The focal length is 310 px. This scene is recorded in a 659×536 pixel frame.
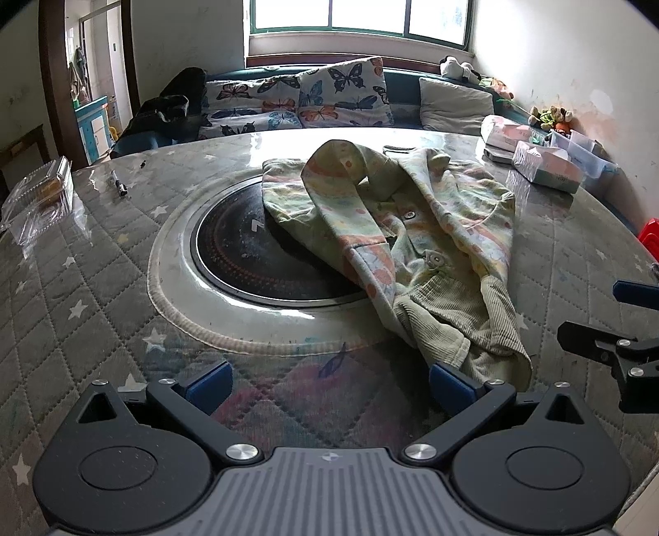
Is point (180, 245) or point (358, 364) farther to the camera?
point (180, 245)

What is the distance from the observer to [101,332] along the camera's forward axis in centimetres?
19.3

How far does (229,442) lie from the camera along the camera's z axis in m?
0.064

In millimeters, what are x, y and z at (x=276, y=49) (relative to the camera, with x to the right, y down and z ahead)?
(-452, -1927, 1870)

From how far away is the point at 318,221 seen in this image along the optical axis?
0.260m

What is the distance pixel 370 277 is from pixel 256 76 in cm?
191.0

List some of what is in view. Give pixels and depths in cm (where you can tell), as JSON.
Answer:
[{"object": "clear plastic box", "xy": [41, 198]}, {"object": "dark round hob", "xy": [247, 255], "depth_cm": 26.6}, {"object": "crumpled jacket", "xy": [396, 231], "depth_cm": 27.6}, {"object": "pen", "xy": [119, 183], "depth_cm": 36.7}, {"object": "round table", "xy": [82, 289], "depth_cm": 22.5}]

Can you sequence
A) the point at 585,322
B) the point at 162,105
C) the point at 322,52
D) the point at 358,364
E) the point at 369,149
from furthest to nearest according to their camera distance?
the point at 322,52 > the point at 162,105 > the point at 369,149 > the point at 585,322 > the point at 358,364

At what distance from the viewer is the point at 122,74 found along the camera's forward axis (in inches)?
97.10

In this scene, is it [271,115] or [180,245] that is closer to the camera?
[180,245]

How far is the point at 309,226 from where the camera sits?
0.851 ft

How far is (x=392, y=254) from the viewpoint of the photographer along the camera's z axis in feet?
0.809

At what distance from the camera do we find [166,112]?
44.22 inches

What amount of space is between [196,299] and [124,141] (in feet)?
4.438

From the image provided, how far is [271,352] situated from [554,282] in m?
0.273

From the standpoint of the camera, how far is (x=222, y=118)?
57.58 inches

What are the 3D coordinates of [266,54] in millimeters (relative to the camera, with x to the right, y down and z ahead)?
(-530, -1879, 1878)

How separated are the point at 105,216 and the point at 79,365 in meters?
0.240
